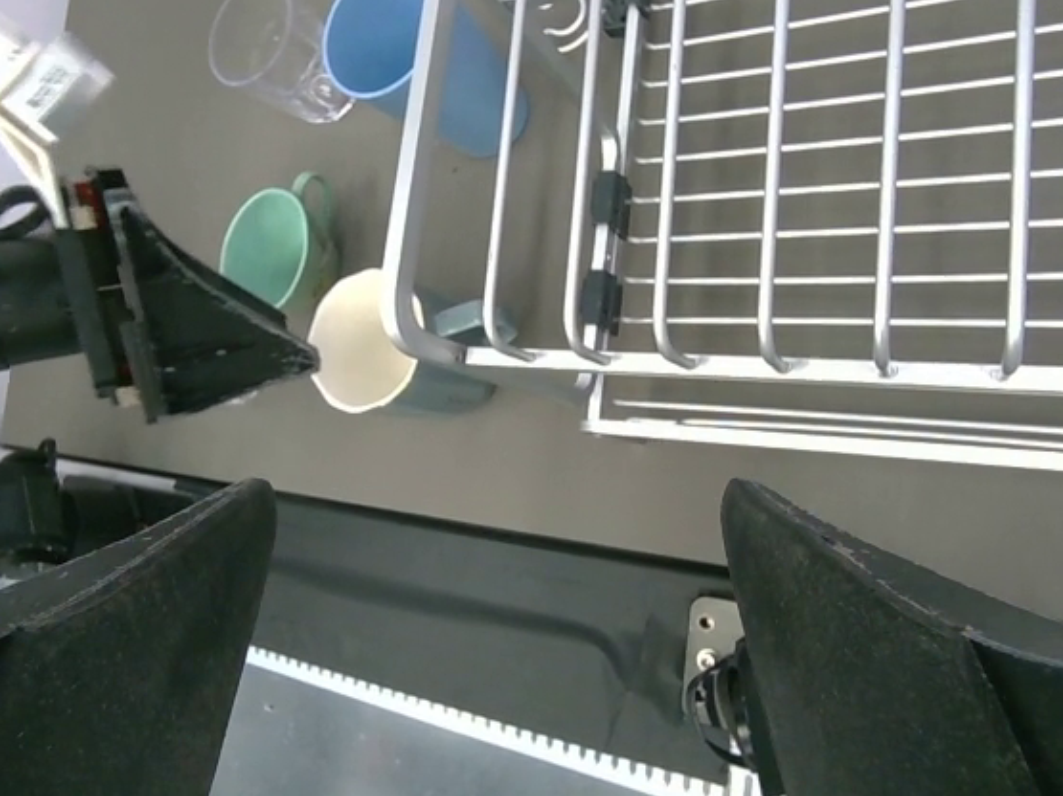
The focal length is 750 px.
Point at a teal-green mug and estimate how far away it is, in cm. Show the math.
Position in the image: (278, 249)
Edges: (222, 248), (331, 236)
Span in the image = √((331 − 222)² + (248 − 236)²) = 110 px
Real span ≈ 8.6 cm
Depth = focal length × real span / span in the image = 750 × 8.6 / 110 = 58.6 cm
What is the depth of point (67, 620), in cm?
7.9
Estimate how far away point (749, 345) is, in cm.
43.4
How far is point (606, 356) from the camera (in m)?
0.254
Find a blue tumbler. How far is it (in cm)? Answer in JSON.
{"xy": [372, 27], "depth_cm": 46.7}
